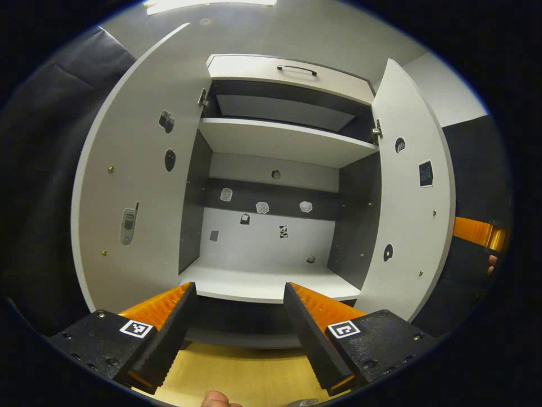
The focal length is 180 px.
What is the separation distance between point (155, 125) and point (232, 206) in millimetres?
436

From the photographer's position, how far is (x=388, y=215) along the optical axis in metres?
0.34

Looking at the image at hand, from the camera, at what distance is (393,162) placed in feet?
1.09

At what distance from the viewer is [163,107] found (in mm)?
179

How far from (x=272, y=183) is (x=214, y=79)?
412mm

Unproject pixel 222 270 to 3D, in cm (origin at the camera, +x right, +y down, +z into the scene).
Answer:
(-13.8, 22.7, 48.8)

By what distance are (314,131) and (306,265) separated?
0.50 metres

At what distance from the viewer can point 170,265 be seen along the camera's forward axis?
0.909 feet

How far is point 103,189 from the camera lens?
0.11 m

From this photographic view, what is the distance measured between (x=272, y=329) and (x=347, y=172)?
612 millimetres

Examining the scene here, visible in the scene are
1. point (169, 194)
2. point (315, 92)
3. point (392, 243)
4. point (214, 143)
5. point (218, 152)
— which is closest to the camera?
point (169, 194)

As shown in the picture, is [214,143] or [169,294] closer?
[169,294]

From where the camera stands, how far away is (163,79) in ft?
0.49

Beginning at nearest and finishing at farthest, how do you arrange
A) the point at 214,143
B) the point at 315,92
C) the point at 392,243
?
the point at 392,243 < the point at 315,92 < the point at 214,143

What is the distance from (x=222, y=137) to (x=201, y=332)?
623mm

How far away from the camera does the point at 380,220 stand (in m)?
0.36

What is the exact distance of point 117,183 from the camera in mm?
127

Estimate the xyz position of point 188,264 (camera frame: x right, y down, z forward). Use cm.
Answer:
(-23.3, 20.4, 45.6)

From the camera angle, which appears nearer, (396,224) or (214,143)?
(396,224)

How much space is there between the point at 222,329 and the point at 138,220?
0.45 m

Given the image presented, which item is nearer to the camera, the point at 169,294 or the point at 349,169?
the point at 169,294

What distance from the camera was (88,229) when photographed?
89 mm

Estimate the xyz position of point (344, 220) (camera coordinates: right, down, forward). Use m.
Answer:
(0.245, 0.063, 0.565)
